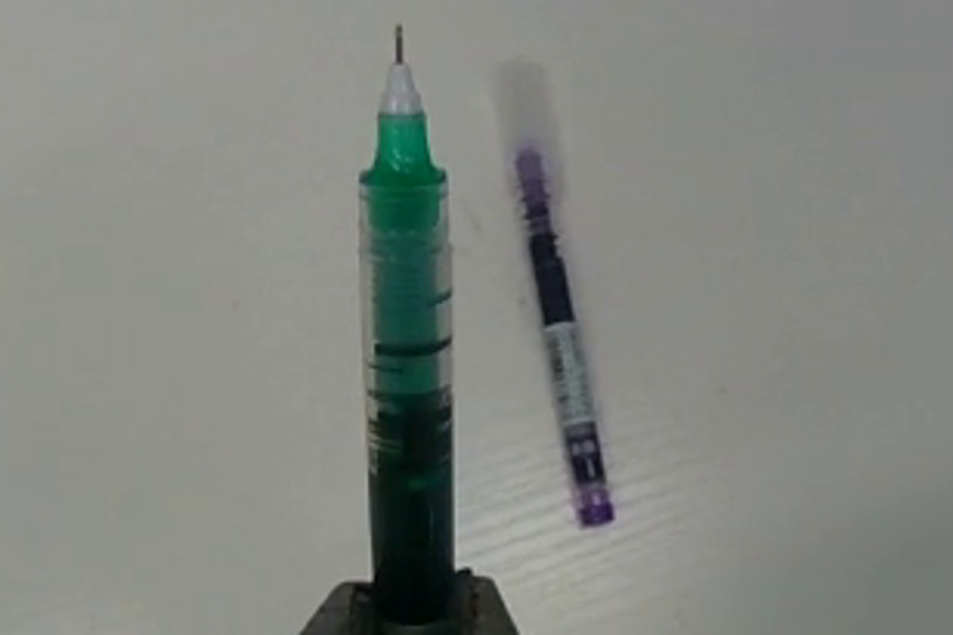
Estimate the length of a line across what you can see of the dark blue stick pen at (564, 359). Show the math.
Actual span ≈ 11.7 cm
Edge pixels: (524, 143), (596, 524)
Apparent span = √((596 - 524)² + (524 - 143)²) = 388 px
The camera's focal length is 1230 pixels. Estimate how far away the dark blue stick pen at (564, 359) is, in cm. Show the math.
Depth = focal length · actual span / apparent span = 1230 · 11.7 / 388 = 37.1 cm
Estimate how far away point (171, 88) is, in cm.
36.9
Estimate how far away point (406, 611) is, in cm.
13.5
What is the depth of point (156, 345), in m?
0.354
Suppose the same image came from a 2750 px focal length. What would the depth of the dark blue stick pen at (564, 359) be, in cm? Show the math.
Depth = focal length · actual span / apparent span = 2750 · 11.7 / 388 = 82.9 cm
